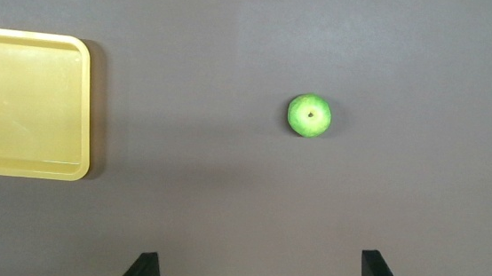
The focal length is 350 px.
Measure how far the bright green round apple is from the gripper's fingertips. Report lengths in centimeters.
44 cm
